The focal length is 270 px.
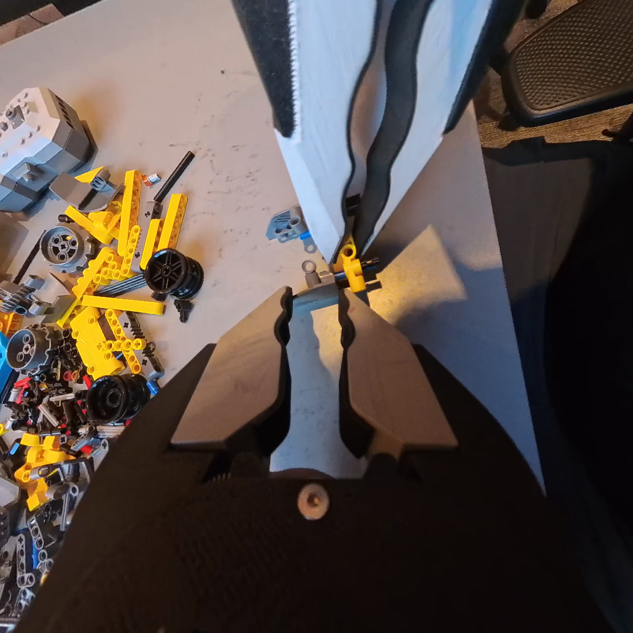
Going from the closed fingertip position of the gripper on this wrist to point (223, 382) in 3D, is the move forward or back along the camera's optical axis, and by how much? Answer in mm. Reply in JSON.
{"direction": "back", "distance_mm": 73}

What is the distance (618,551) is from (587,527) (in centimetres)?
1.8

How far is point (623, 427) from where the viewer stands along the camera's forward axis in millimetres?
168

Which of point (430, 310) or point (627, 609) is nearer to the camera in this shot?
point (430, 310)

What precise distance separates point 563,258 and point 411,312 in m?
0.167

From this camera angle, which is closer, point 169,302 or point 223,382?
point 223,382

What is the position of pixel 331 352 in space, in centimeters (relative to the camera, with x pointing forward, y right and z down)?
(16.1, 0.9, 2.2)

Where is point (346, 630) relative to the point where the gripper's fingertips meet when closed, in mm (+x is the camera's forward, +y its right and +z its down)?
(-115, 4, 58)

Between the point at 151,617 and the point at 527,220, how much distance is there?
308mm

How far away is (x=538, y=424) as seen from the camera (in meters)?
0.207

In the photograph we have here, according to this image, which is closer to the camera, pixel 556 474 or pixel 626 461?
pixel 626 461

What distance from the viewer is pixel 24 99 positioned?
212 millimetres

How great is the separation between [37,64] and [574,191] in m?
0.528

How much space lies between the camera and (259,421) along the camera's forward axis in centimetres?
6.8

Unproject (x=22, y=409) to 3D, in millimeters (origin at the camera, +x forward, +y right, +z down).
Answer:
(198, -219, 69)

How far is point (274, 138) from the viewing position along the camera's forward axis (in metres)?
0.193

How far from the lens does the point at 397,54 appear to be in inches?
3.42

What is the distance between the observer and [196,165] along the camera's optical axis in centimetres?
20.6

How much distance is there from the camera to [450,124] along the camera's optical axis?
10.2cm

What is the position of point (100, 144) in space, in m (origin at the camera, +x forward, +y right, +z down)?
(0.233, -0.189, -0.151)

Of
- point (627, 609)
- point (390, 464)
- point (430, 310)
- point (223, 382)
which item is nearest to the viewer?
point (390, 464)

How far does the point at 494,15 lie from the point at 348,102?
2.02 inches

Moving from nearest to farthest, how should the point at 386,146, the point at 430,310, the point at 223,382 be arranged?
the point at 223,382
the point at 386,146
the point at 430,310

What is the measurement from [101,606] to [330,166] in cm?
11.8

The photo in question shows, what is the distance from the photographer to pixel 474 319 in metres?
0.145

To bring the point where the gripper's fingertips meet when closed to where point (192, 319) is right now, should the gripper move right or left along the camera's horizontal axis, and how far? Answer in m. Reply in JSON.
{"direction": "left", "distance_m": 0.087}

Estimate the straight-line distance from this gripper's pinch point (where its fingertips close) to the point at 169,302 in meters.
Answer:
0.114
